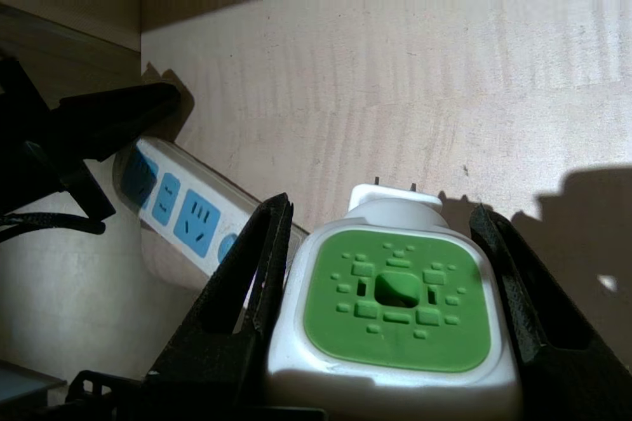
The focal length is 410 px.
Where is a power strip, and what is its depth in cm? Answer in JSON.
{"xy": [195, 208], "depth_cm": 27.7}
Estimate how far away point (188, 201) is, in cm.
28.0
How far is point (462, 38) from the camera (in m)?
0.206
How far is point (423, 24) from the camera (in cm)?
21.5
